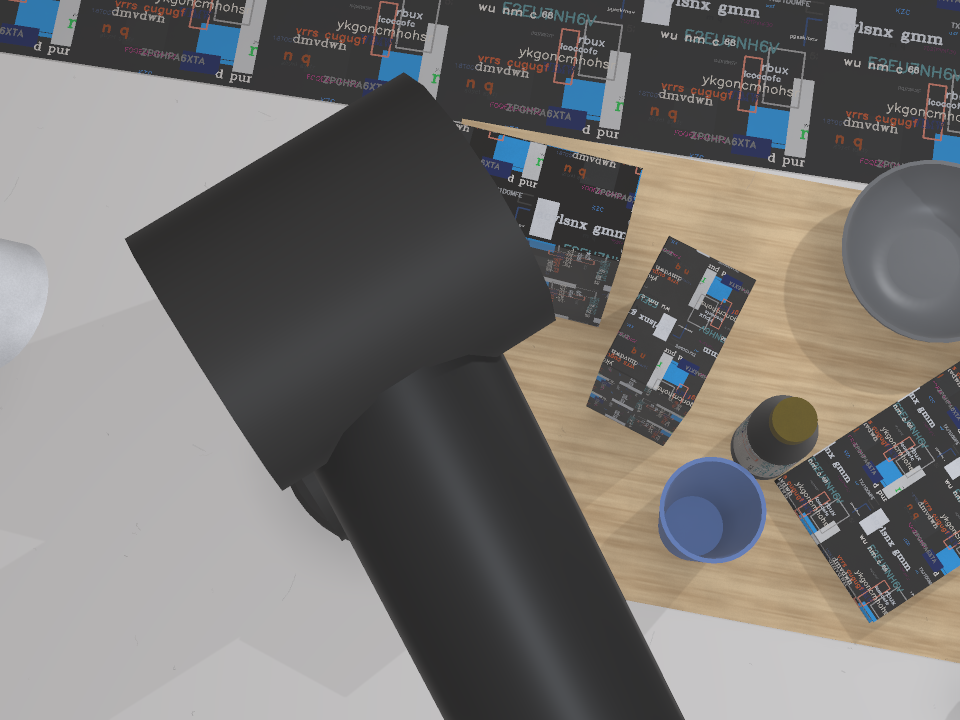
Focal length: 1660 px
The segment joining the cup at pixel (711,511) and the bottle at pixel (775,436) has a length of 0.12 m.
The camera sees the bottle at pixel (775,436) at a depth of 1.10 m.
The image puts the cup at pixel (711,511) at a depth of 1.20 m.
